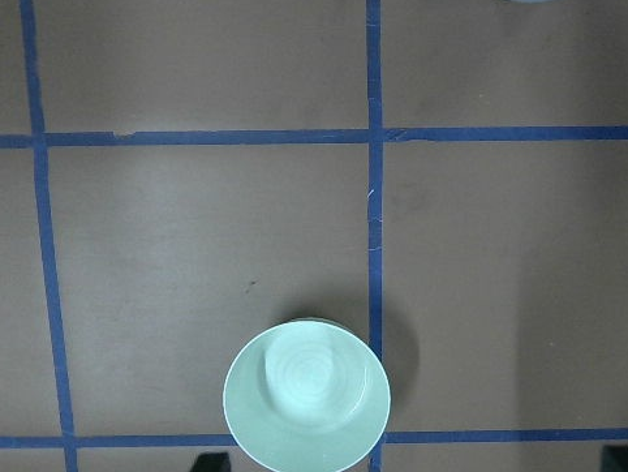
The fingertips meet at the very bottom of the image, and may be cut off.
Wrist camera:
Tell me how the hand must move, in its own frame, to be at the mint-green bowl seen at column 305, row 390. Left 0.062 meters, then down 0.093 meters, then forward 0.310 meters.
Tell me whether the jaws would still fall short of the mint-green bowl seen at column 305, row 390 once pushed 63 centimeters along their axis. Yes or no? No.
